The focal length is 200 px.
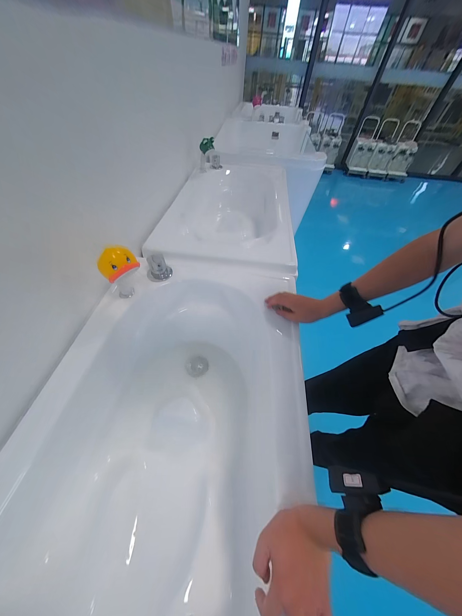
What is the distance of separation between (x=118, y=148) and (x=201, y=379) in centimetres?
134.0

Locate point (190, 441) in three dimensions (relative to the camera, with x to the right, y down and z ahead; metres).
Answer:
(-0.112, 0.375, 0.569)

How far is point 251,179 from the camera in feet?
4.291

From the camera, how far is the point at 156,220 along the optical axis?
162.0 cm

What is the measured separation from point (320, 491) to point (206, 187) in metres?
1.377

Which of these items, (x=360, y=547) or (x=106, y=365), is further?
(x=106, y=365)

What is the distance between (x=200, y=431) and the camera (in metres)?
0.590

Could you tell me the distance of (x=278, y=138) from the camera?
2.102 metres

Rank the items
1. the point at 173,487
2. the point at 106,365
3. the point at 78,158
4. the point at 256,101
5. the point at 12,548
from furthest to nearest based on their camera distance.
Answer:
1. the point at 256,101
2. the point at 78,158
3. the point at 106,365
4. the point at 173,487
5. the point at 12,548

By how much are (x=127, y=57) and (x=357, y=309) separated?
118.9 centimetres

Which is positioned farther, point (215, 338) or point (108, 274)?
point (215, 338)

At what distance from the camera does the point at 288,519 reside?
303 millimetres

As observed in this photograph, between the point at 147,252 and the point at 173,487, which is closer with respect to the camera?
the point at 173,487

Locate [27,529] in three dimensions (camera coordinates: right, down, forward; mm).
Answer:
(-366, 399, 367)

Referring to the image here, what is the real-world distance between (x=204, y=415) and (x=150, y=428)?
155mm

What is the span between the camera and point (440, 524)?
0.201m

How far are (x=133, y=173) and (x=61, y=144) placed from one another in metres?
0.348

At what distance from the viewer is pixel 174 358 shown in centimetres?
67.2

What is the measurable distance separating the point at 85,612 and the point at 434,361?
69.1 centimetres

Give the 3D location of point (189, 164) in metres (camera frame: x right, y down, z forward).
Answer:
(-0.266, -0.907, 1.286)

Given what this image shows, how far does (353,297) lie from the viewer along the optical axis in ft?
1.520

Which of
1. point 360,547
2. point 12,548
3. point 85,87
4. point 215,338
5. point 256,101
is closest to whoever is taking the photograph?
point 360,547

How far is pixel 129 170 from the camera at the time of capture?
1.256 m
